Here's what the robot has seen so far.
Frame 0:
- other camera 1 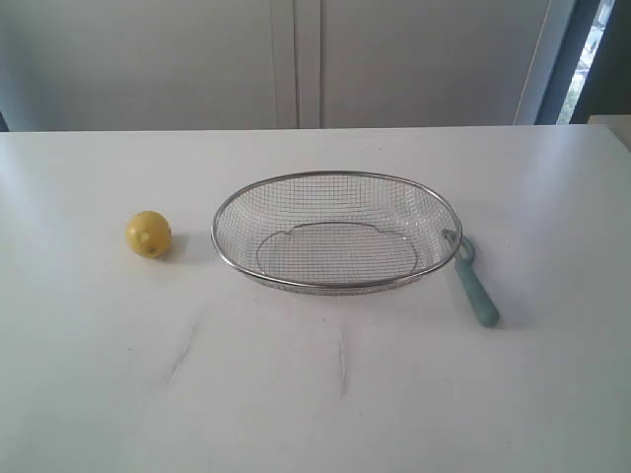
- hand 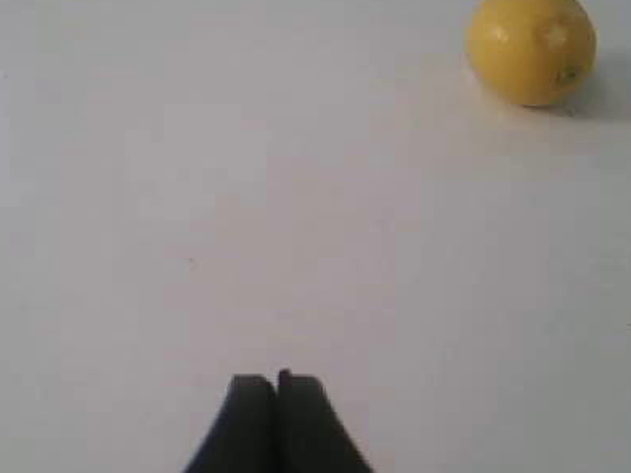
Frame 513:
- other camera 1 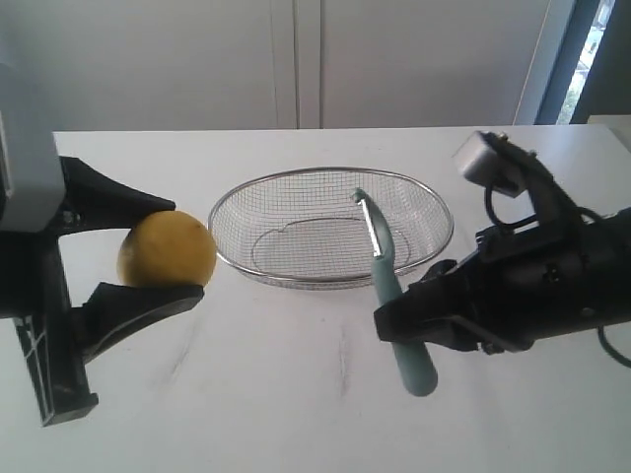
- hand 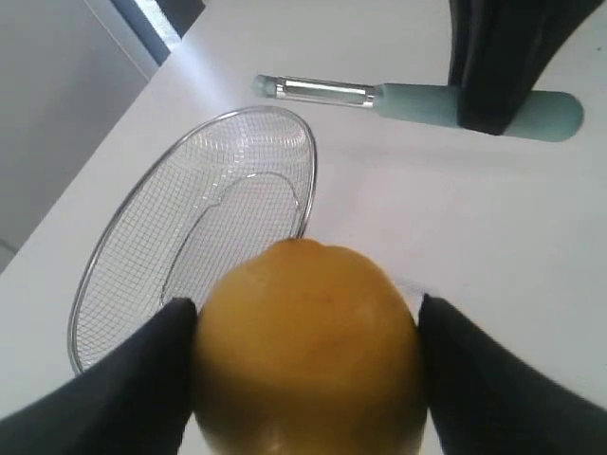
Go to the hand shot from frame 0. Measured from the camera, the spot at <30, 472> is 26.2 centimetres away.
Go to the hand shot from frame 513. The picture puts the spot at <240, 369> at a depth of 9.4 centimetres.
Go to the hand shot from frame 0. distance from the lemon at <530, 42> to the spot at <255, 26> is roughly 18.5 centimetres
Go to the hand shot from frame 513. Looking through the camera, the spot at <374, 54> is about 57.7 centimetres away.
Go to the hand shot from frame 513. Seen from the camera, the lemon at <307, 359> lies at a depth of 9.2 centimetres.
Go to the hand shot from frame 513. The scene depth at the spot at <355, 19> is 64.2 centimetres.
